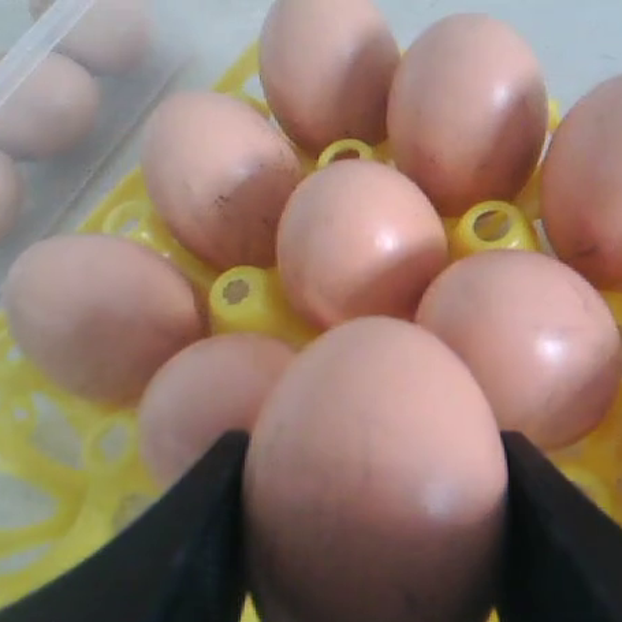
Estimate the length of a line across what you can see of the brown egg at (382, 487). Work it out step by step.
Physical size ≈ 3.8 cm
Endpoints: (245, 487), (506, 487)
Size in the image = 506 − 245 = 261 px
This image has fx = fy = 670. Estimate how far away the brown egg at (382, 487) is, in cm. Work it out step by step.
Distance = focal length × physical size / size in the image = 670 × 3.8 / 261 = 9.8 cm
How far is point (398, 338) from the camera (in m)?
0.105
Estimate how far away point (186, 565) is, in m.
0.080
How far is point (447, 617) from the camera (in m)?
0.092
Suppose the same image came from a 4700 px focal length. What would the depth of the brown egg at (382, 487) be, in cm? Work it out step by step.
Distance = focal length × physical size / size in the image = 4700 × 3.8 / 261 = 68.4 cm
